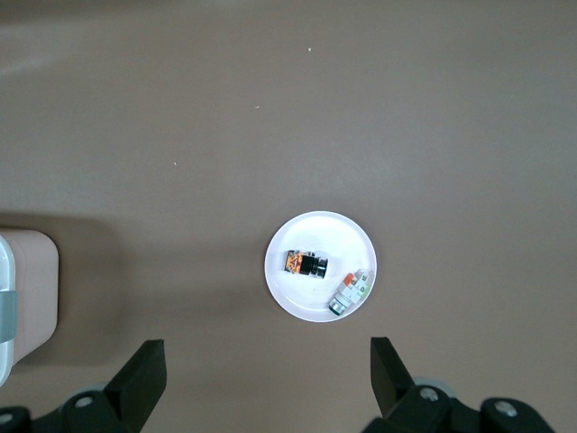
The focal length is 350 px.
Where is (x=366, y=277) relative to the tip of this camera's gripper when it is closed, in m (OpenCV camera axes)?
(0.134, 0.037, 0.404)

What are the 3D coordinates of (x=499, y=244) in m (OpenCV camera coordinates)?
(0.355, 0.046, 0.589)

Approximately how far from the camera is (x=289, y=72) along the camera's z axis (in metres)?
0.579

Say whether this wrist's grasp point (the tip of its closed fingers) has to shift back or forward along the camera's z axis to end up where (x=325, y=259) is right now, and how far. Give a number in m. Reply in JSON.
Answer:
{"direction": "forward", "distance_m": 0.401}

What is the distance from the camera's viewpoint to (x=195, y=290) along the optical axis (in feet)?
1.950

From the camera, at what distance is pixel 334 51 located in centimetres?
57.7

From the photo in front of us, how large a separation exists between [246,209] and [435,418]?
0.513 m

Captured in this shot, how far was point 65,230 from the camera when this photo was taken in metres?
0.590

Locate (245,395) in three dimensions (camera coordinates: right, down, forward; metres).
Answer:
(-0.078, 0.308, 0.601)

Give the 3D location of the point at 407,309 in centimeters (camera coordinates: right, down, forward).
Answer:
(20.1, 15.7, 59.4)

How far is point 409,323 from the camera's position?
0.595 meters

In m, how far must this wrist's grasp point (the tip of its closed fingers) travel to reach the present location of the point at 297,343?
0.461

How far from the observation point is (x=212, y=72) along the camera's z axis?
0.579 meters

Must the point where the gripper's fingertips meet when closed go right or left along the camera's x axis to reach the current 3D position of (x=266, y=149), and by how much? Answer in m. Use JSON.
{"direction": "left", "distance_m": 0.029}

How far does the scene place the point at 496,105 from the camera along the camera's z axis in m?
0.580

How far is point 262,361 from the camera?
59.9 cm

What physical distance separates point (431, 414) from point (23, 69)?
750 millimetres

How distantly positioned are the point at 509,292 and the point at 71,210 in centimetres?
76.1

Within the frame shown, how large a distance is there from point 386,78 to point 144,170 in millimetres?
433

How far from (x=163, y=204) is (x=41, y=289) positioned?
8.77 inches

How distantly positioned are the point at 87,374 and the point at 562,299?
0.828 metres

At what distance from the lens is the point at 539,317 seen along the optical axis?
59.4cm
